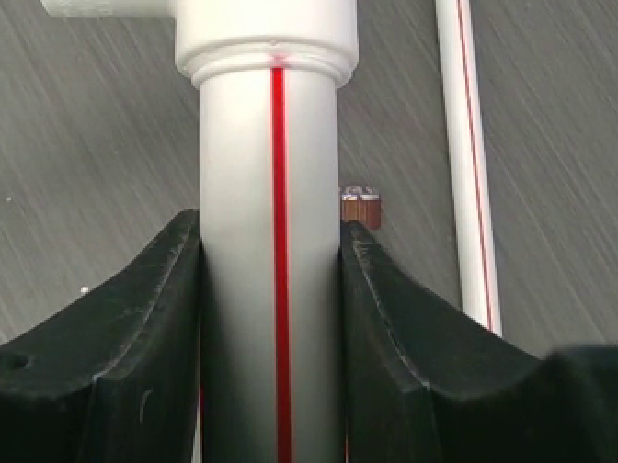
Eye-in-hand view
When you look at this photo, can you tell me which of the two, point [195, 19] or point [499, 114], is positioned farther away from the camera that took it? Point [499, 114]
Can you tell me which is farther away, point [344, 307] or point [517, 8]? Point [517, 8]
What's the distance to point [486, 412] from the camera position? 4.6 cm
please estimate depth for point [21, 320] 48.3 cm
